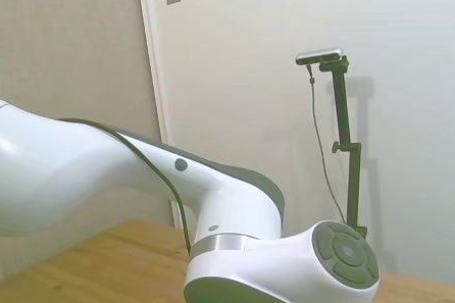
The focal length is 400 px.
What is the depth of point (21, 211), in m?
0.314
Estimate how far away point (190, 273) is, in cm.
38.4
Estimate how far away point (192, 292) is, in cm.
37.5
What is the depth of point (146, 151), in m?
0.410
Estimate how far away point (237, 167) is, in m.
0.451
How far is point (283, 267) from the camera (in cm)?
35.3
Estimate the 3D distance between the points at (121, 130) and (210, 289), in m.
0.181
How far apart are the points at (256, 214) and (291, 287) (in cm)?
8.3
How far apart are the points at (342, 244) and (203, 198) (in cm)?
15.4
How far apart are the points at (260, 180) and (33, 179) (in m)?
0.239
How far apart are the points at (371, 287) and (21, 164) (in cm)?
30.7
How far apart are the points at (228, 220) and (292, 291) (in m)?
0.090
